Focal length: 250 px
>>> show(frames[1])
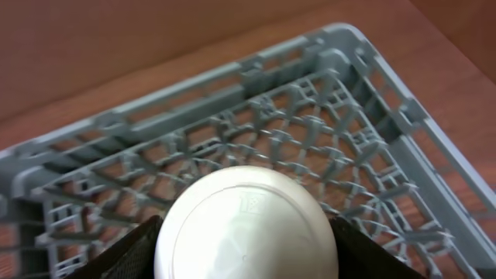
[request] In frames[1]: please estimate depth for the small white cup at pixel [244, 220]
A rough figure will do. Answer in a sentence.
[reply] The range from the camera to the small white cup at pixel [244, 220] is 7cm.
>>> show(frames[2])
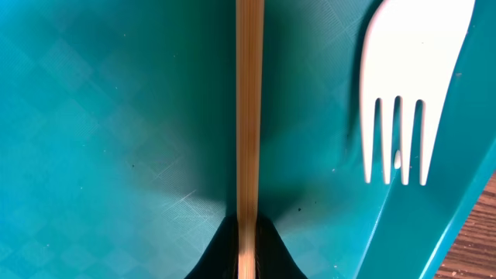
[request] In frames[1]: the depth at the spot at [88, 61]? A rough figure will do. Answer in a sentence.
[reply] Measured from the camera, the spot at [88, 61] is 39cm away.
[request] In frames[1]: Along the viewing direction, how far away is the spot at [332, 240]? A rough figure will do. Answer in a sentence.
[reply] The z-distance from the camera to the spot at [332, 240] is 8cm.
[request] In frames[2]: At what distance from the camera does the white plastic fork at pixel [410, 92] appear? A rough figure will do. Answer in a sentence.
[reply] The depth of the white plastic fork at pixel [410, 92] is 7cm.
